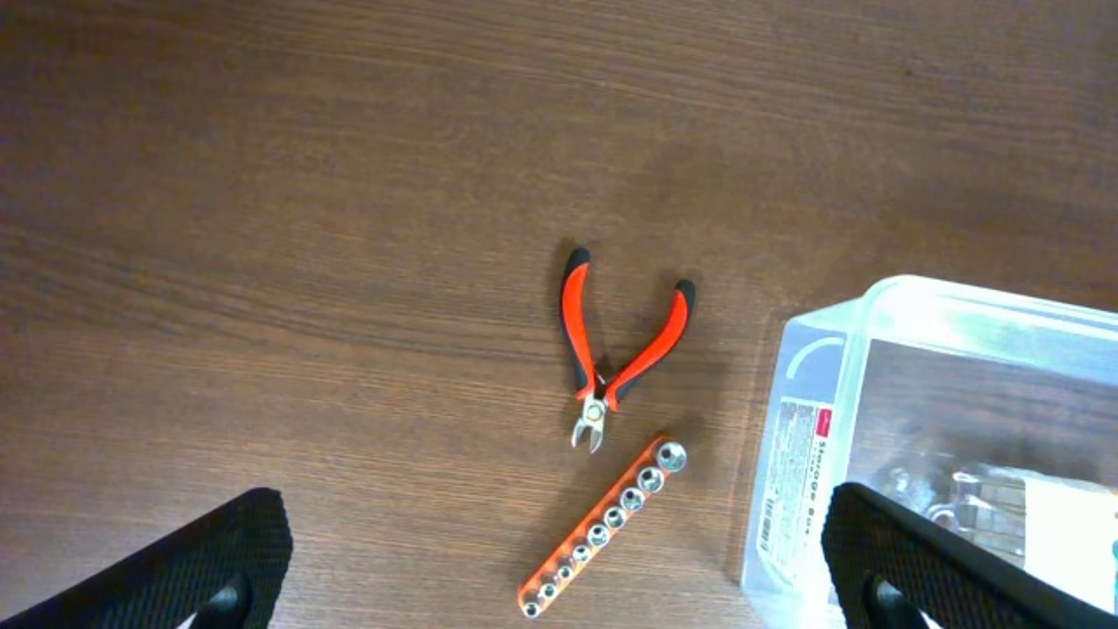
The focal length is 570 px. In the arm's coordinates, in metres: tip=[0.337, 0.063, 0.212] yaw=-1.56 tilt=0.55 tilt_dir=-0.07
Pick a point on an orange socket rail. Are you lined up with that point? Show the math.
Orange socket rail: pixel (661, 456)
Where the gripper would land: (539, 411)
Gap right in the image ≈ 0.067 m
Gap up in the image ≈ -0.024 m
Image right, in the arm's axes = (cos(yaw), sin(yaw)) = (cos(-1.56), sin(-1.56)) = (0.011, -1.000)
Image up, in the arm's axes = (-sin(yaw), cos(yaw)) = (1.000, 0.011)
Move = gap right * image right + gap up * image up = 0.067 * (0.011, -1.000) + (-0.024) * (1.000, 0.011) = (-0.023, -0.067) m
Goal = tip + move = (0.337, 0.063) + (-0.023, -0.067) = (0.314, -0.004) m
Length of the move = sqrt((-0.023)^2 + (-0.067)^2) = 0.071 m
Lined up (within 0.02 m)? 0.071 >= 0.02, so no
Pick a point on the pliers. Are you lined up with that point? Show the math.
Pliers: pixel (600, 393)
Where the gripper would land: (539, 411)
Gap right in the image ≈ 0.033 m
Gap up in the image ≈ 0.011 m
Image right, in the arm's axes = (cos(yaw), sin(yaw)) = (cos(-1.56), sin(-1.56)) = (0.011, -1.000)
Image up, in the arm's axes = (-sin(yaw), cos(yaw)) = (1.000, 0.011)
Move = gap right * image right + gap up * image up = 0.033 * (0.011, -1.000) + 0.011 * (1.000, 0.011) = (0.011, -0.033) m
Goal = tip + move = (0.337, 0.063) + (0.011, -0.033) = (0.348, 0.030) m
Length of the move = sqrt(0.011^2 + (-0.033)^2) = 0.035 m
Lined up (within 0.02 m)? 0.035 >= 0.02, so no
